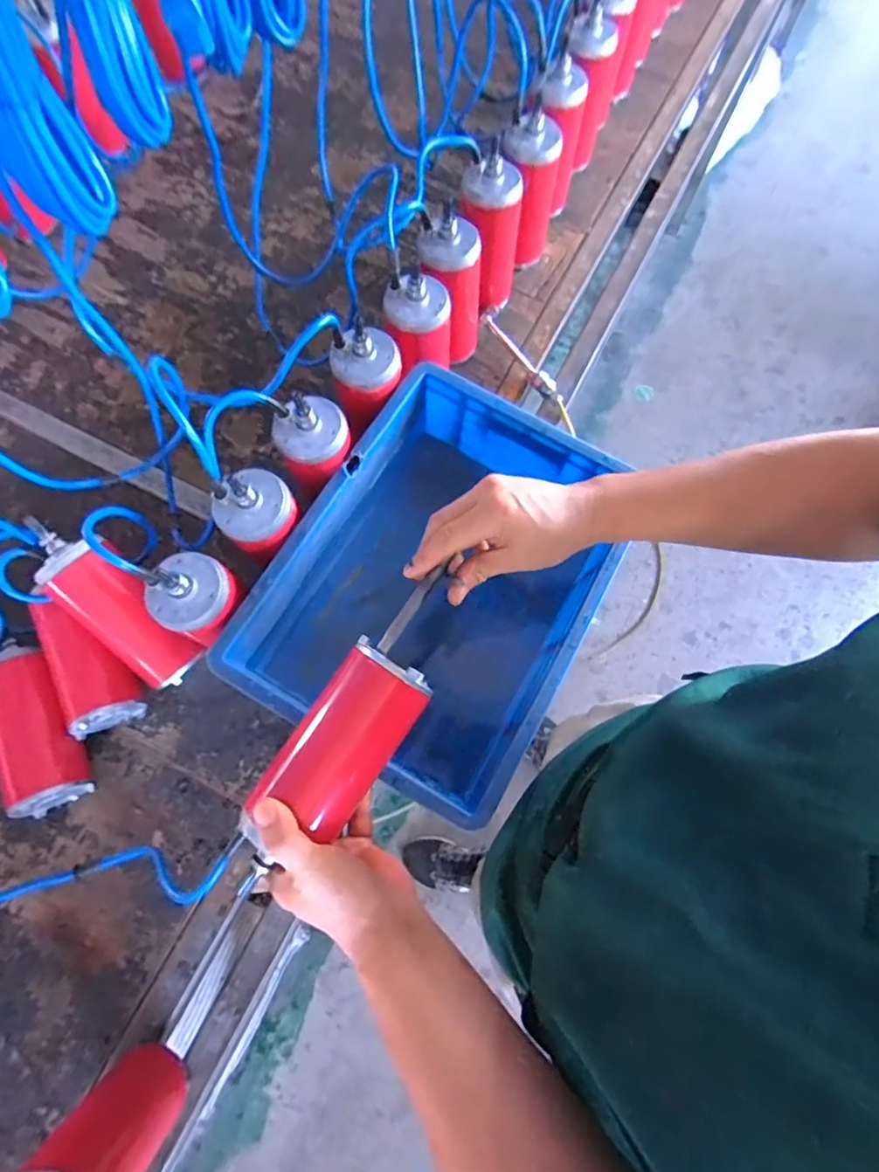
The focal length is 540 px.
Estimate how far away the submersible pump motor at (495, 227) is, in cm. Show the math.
Edges: (495, 147), (481, 313)
True span ~ 22.3 cm
Span in the image = sqrt((495 - 481)**2 + (313 - 147)**2) = 167 px
Depth = focal length * true span / span in the image = 540 * 22.3 / 167 = 72.1 cm
